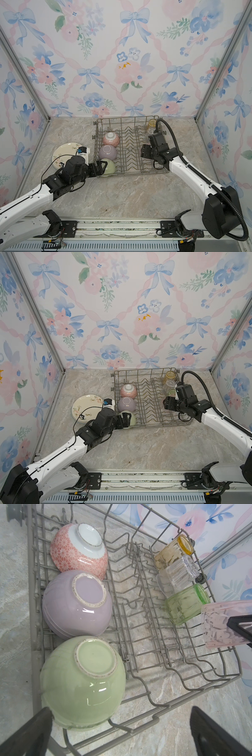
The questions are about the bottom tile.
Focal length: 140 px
the pink tumbler seen at (215, 625) side-to-side offset (mm) = right by 174
TCP to the pink tumbler seen at (215, 625) along tool axis (mm) = 171
